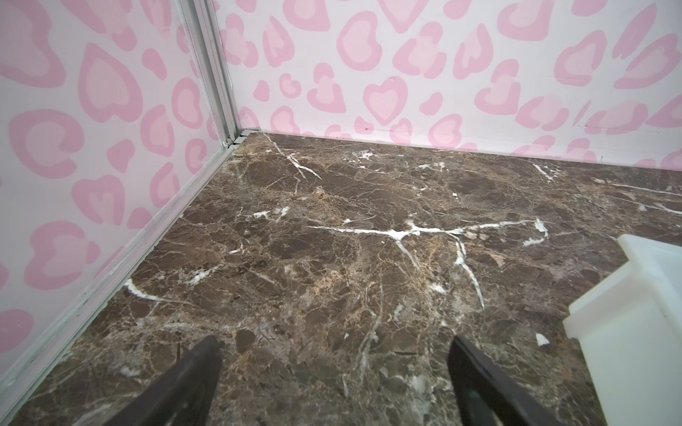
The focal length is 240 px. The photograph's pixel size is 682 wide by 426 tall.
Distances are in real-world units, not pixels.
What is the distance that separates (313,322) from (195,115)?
0.377 m

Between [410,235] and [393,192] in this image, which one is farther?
[393,192]

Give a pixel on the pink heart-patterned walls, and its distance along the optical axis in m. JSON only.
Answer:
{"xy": [92, 166], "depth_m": 0.263}

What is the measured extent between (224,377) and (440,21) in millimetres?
464

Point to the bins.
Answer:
[635,332]

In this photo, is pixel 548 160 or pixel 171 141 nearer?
pixel 171 141

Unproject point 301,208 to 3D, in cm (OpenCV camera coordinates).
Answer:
(-4.0, -0.4, 30.0)

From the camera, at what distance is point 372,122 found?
0.439 metres

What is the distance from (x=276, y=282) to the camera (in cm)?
22.7

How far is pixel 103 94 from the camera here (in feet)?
0.871

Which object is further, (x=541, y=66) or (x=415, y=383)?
(x=541, y=66)

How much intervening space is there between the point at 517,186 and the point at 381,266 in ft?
0.807

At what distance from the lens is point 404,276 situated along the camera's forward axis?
23.4cm

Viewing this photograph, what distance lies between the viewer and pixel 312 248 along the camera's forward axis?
25.6cm

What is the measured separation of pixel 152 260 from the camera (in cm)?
24.3

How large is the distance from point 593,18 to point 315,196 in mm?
423

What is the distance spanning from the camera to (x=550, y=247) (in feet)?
0.855

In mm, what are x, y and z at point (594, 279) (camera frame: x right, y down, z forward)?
(255, 61, 234)

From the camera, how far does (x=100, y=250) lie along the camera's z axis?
0.281 m
